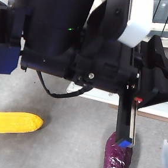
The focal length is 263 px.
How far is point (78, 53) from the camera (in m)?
0.238
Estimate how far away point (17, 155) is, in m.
0.520
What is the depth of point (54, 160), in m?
0.484
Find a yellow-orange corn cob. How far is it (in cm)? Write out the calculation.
Pixel: (13, 122)
Edges: (13, 112), (13, 133)
Span in pixels = 133 - 112 = 21 px
Actual span: about 4.0 cm
Distance = focal length * actual span / span in pixels = 263 * 4.0 / 21 = 50.1 cm
